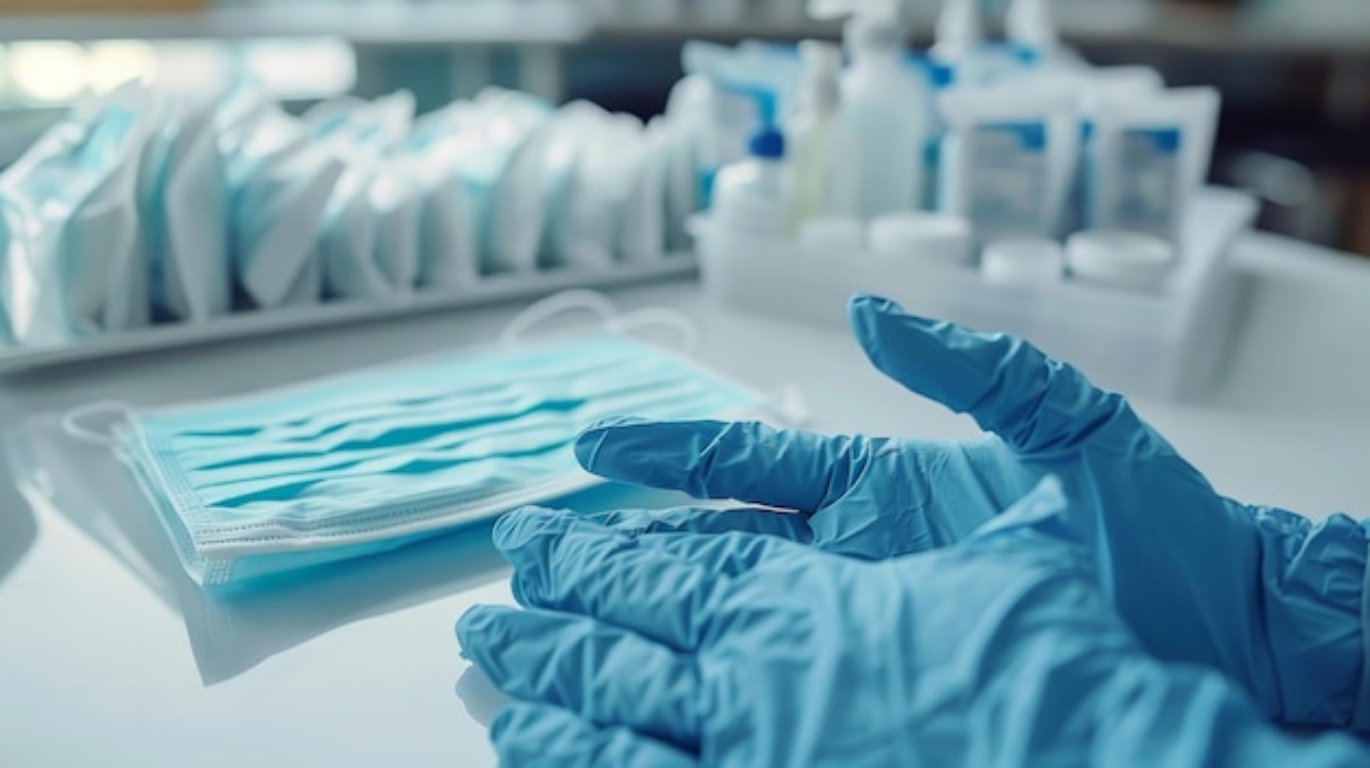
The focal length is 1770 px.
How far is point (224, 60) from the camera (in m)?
0.674
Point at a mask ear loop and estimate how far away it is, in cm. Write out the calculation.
Position in the image: (556, 309)
Edge pixels: (500, 335), (607, 298)
Size in pixels = √((607 − 500)² + (335 − 298)²) = 113 px
True size ≈ 3.8 cm
Distance = focal length × true size / size in pixels = 1770 × 3.8 / 113 = 59.5 cm
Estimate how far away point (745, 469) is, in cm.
42.3
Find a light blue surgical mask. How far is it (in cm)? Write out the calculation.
Position in the image: (395, 451)
Edge pixels: (152, 504), (762, 399)
Size in pixels = √((762 − 152)² + (504 − 399)²) = 619 px
True size ≈ 16.5 cm
Distance = focal length × true size / size in pixels = 1770 × 16.5 / 619 = 47.2 cm
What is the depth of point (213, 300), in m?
0.554
